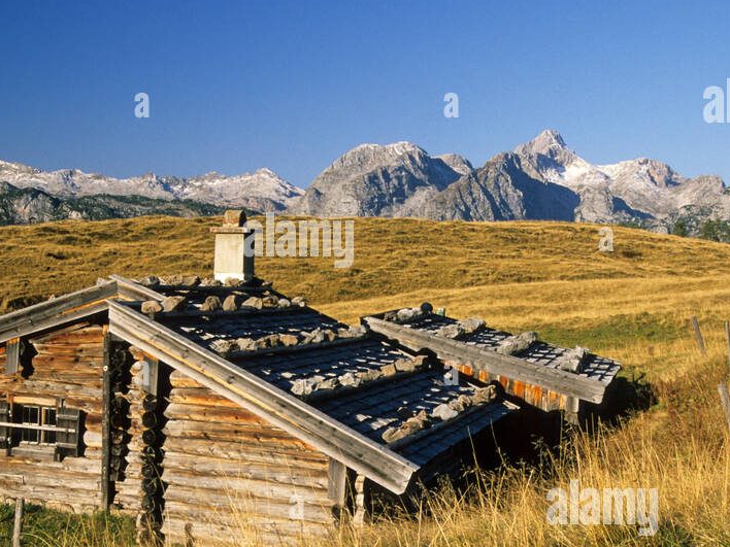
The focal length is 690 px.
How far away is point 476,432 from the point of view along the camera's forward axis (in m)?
12.3

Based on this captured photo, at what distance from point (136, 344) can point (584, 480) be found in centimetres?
666

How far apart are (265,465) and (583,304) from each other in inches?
1277

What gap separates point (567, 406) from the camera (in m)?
14.5

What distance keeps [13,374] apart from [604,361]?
13.9 metres

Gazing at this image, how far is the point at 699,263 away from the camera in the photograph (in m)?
72.1

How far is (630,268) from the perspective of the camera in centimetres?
6591

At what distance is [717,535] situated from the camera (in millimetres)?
4973

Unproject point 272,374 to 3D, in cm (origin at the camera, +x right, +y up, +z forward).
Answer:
(-138, -150, 1008)

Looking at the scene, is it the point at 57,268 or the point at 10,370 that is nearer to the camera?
the point at 10,370

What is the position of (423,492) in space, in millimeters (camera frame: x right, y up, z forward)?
(810, -3138, 9889)

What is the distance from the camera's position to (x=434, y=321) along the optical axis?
18.8 metres

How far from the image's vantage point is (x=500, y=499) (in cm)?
800

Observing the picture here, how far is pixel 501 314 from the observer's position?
3760 centimetres

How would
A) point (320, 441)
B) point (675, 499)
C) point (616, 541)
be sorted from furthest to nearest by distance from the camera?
point (320, 441) > point (675, 499) > point (616, 541)

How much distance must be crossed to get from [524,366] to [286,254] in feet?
178

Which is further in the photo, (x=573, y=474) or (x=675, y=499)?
(x=573, y=474)

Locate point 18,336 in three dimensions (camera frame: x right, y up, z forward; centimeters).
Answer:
(-629, -114, 1192)

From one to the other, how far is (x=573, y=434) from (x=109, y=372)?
845 centimetres

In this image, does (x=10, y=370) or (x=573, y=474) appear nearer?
(x=573, y=474)

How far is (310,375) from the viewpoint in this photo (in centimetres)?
1085

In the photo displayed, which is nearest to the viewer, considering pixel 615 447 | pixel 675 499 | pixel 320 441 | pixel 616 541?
pixel 616 541

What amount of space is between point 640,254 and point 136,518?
72.2 meters
